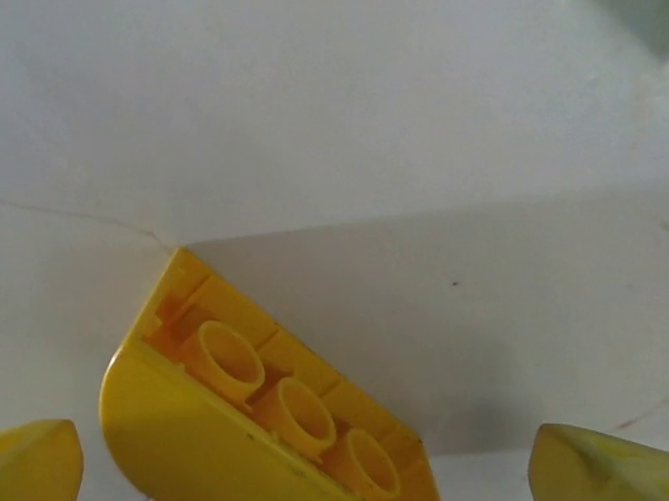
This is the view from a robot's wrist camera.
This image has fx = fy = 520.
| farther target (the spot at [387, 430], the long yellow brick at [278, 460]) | The spot at [387, 430] |
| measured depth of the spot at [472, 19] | 79 mm |
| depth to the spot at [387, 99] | 82 mm |
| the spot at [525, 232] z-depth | 92 mm |
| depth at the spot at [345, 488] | 75 mm |
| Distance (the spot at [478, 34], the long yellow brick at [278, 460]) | 69 mm |
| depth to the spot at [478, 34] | 80 mm |
